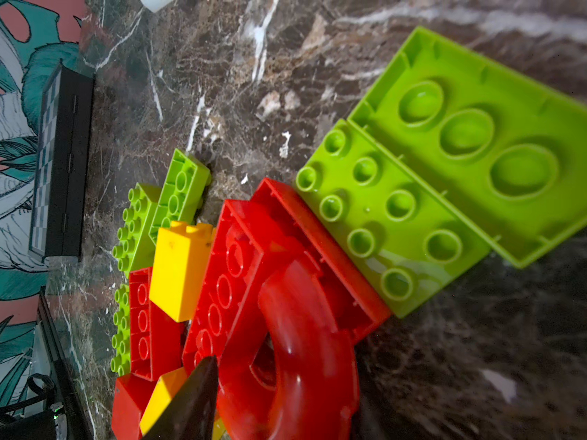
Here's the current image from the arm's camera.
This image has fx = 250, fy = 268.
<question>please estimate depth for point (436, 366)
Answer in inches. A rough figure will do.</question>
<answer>Somewhere near 3 in.</answer>
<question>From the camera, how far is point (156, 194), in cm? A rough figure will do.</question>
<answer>Looks like 18 cm.</answer>
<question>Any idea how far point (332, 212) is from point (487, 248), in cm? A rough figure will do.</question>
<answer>Straight line: 5 cm.</answer>
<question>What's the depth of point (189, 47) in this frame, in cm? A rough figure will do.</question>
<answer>Approximately 19 cm.</answer>
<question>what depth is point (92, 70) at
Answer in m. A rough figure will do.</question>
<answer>Its depth is about 0.34 m.</answer>
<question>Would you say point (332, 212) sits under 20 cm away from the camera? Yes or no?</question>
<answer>Yes</answer>
